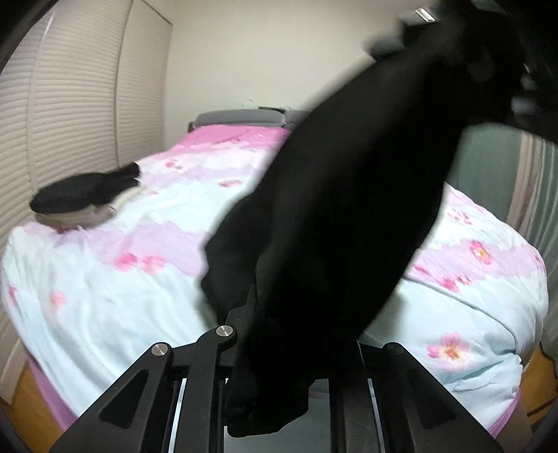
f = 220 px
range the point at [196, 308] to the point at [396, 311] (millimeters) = 234
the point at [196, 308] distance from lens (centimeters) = 21
